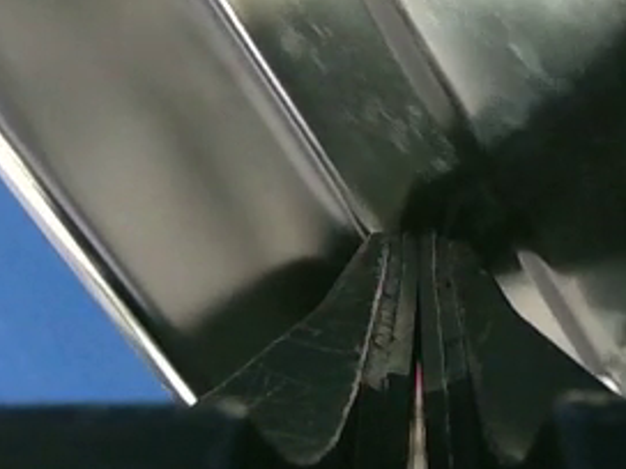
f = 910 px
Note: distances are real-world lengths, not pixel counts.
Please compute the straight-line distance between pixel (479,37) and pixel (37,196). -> 6.8 centimeters.
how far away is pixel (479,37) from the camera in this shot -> 13.4 centimeters.
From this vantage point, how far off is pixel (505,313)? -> 10.4 centimeters.
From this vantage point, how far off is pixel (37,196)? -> 13.4 centimeters.
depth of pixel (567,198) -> 14.3 centimeters.
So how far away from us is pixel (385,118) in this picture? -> 15.0 centimeters.
